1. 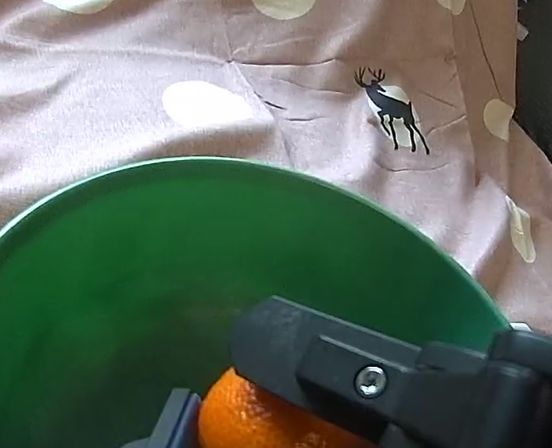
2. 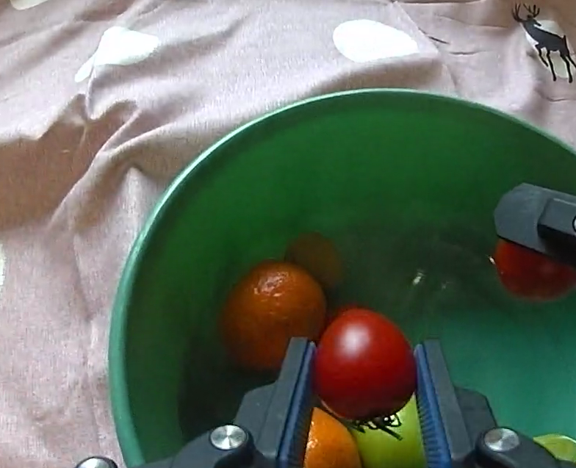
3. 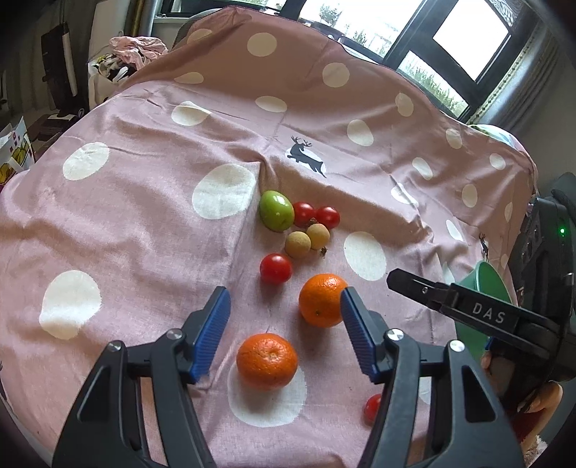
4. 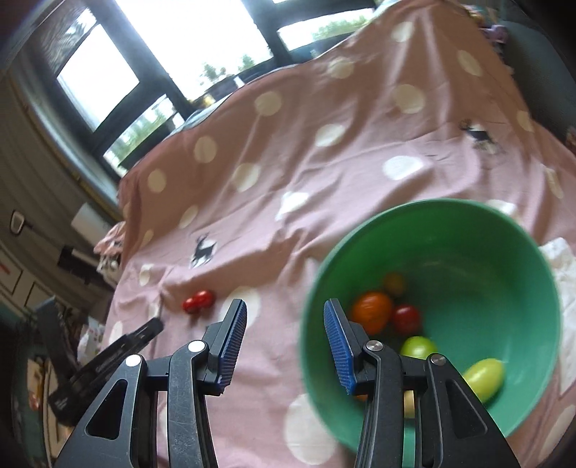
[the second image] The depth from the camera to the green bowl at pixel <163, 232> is 13.3 cm.
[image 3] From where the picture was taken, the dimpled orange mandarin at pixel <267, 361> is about 12.3 cm away.
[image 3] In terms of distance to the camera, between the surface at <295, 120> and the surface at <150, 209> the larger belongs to the surface at <295, 120>.
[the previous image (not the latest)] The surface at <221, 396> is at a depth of 11.5 cm.
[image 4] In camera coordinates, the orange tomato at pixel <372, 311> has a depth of 17.0 cm.
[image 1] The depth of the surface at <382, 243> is 19.9 cm.
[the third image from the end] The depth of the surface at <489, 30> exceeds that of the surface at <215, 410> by 20.8 cm.
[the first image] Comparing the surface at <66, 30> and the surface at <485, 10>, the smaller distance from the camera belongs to the surface at <66, 30>.
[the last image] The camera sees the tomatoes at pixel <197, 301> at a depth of 30.8 cm.
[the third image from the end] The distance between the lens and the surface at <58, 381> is 16.6 cm.
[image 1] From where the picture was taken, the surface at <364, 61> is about 45.9 cm away.
